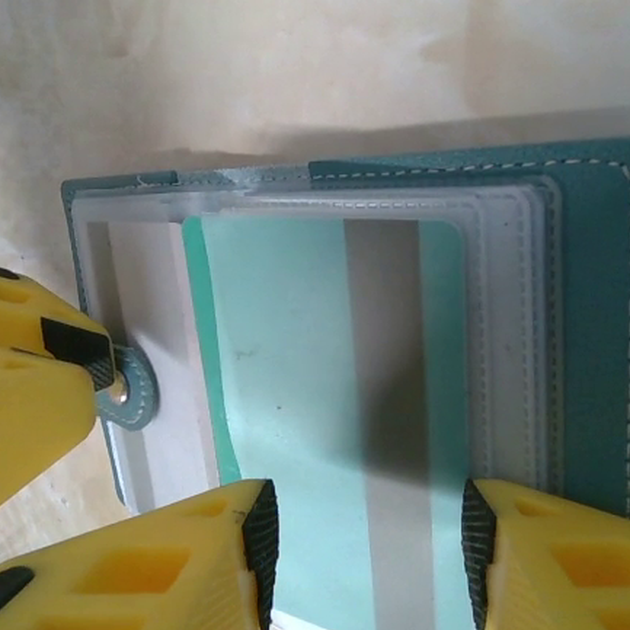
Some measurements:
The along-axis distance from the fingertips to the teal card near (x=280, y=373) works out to 0.9in.
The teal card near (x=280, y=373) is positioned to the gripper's left.
